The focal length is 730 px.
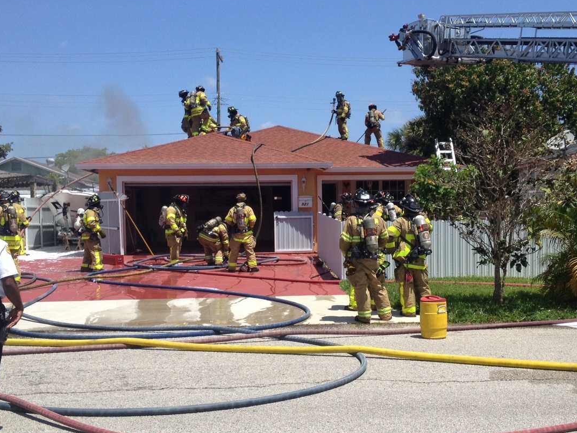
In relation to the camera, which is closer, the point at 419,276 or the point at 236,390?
the point at 236,390

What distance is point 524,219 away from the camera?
38.2ft

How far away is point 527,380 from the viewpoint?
7.19 meters

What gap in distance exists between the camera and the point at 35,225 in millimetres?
22688

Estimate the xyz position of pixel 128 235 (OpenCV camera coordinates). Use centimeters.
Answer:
(-458, 56, 2089)

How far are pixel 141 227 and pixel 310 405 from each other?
1726 cm

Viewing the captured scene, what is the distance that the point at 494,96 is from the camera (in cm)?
2538

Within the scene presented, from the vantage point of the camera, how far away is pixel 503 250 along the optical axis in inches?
455

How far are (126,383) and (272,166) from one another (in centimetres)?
1217

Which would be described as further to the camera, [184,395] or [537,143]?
[537,143]

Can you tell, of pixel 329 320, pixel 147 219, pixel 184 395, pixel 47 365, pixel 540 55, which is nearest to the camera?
pixel 184 395

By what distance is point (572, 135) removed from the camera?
26.7 m

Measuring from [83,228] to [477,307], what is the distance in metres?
9.00

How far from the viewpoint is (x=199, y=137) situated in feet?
69.6

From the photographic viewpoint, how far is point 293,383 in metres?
7.14

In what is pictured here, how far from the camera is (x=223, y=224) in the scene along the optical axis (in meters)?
17.3

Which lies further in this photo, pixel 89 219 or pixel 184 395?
pixel 89 219

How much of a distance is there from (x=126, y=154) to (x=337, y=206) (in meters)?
6.07

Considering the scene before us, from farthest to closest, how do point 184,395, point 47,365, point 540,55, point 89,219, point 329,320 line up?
point 540,55, point 89,219, point 329,320, point 47,365, point 184,395

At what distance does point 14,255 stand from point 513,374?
1212cm

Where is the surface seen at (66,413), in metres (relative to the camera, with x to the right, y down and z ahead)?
(-1.85, 1.65, 6.06)

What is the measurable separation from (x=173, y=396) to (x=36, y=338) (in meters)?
3.35

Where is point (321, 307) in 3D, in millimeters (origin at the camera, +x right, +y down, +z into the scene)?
(546, 1497, 11817)
